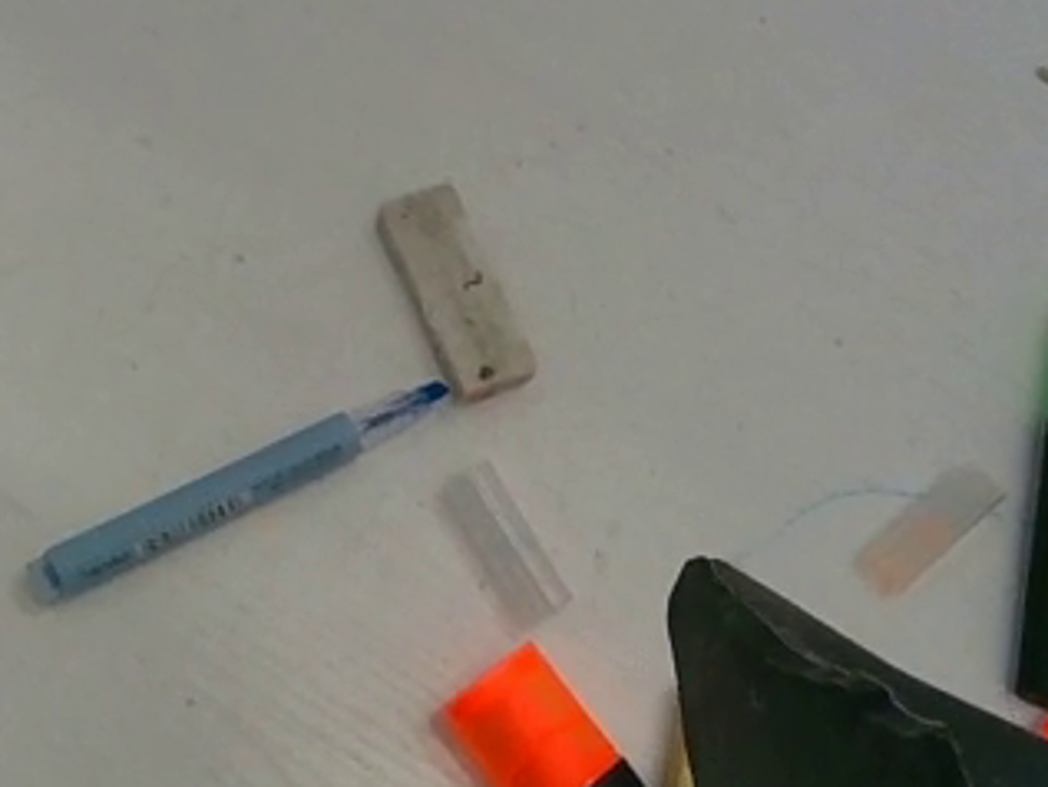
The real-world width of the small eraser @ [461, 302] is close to 2.1 cm.
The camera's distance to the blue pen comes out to 29.7 cm.
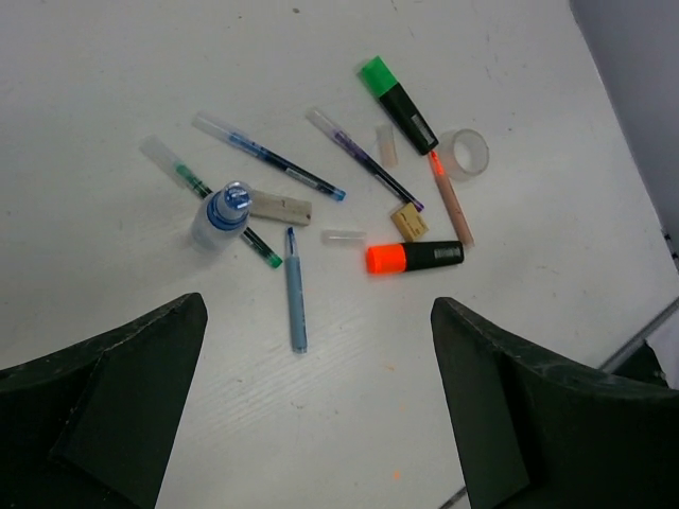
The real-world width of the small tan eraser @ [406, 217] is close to 2.6 cm.
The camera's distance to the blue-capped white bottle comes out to 23.1 cm.
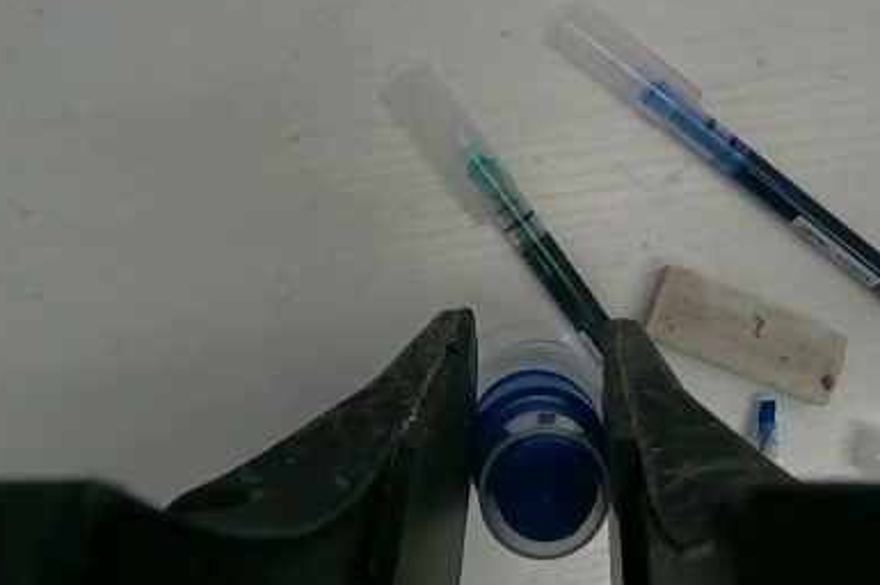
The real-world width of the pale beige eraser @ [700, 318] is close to 2.1 cm.
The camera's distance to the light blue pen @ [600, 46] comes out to 25.0 cm.
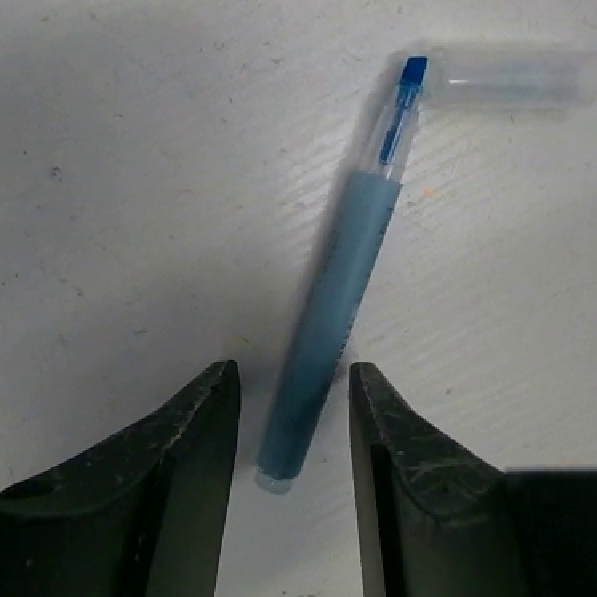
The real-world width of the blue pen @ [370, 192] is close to 1.2 cm.
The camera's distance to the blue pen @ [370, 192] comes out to 14.0 cm.
